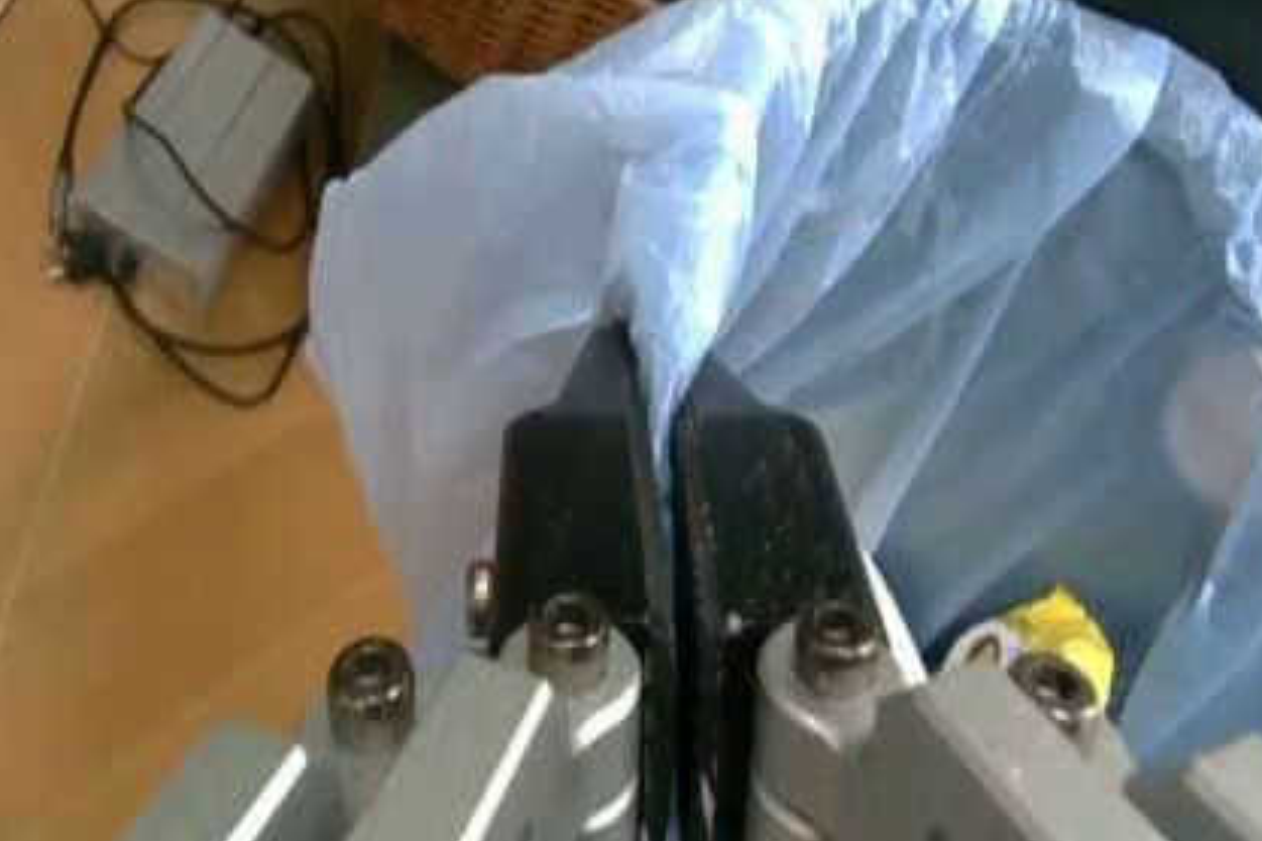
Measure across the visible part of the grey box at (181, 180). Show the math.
True size ~ 24.5 cm
Edge pixels: (133, 260), (266, 44)
Size in pixels = sqrt((266 - 133)**2 + (260 - 44)**2) = 254 px
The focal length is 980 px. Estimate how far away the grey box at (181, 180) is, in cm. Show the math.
Depth = focal length * true size / size in pixels = 980 * 24.5 / 254 = 94.5 cm
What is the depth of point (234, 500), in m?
0.859
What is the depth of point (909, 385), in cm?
22.5
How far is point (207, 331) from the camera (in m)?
0.916
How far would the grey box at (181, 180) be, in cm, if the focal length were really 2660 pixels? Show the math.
Depth = focal length * true size / size in pixels = 2660 * 24.5 / 254 = 256.6 cm
